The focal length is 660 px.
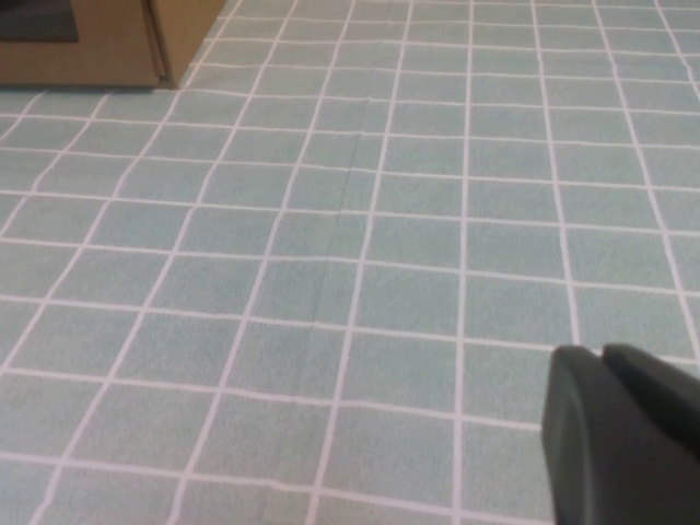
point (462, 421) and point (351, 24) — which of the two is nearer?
point (462, 421)

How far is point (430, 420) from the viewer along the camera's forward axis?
25.6 centimetres

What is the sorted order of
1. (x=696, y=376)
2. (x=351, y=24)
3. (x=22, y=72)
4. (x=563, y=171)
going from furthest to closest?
1. (x=351, y=24)
2. (x=22, y=72)
3. (x=563, y=171)
4. (x=696, y=376)

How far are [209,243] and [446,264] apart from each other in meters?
0.120

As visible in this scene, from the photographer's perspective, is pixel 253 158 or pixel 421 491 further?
pixel 253 158

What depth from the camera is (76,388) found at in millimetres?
274

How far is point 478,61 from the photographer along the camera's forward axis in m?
0.466

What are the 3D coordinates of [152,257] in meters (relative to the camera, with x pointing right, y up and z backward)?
(-0.094, 0.006, -0.331)

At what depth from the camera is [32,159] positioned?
0.401m

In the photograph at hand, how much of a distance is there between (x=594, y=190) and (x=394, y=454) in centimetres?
19.4

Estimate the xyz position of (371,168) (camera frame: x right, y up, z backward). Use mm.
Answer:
(17, 58, -379)

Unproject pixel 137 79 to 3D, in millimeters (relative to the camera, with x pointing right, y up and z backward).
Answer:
(-136, 128, -445)

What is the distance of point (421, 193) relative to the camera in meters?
0.361

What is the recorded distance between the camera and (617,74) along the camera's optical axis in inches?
17.53

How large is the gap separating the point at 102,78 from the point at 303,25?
6.43 inches

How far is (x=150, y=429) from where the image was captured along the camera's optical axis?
0.258m

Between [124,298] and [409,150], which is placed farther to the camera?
[409,150]

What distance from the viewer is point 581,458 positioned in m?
0.097

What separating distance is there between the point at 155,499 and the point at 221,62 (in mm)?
338

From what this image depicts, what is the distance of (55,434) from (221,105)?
0.822 feet

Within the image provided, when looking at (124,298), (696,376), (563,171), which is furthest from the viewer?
(563,171)

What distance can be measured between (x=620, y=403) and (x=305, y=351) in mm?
201

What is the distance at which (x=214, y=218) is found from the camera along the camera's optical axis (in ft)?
1.156
